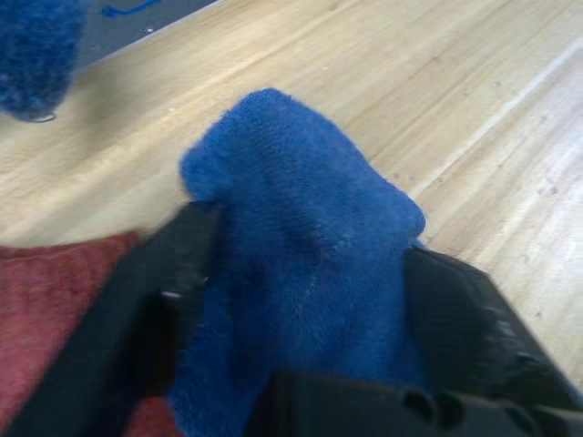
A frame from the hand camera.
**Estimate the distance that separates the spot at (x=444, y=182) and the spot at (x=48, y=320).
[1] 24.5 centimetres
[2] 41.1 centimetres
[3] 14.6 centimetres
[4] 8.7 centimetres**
3

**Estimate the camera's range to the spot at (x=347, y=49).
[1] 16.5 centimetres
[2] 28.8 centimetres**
1

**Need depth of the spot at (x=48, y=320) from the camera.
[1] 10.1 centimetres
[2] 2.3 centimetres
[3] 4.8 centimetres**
1

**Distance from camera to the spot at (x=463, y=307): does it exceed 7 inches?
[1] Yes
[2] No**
2

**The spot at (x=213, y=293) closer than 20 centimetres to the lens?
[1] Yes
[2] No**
1

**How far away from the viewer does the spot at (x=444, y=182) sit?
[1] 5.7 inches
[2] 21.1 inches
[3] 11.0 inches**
1

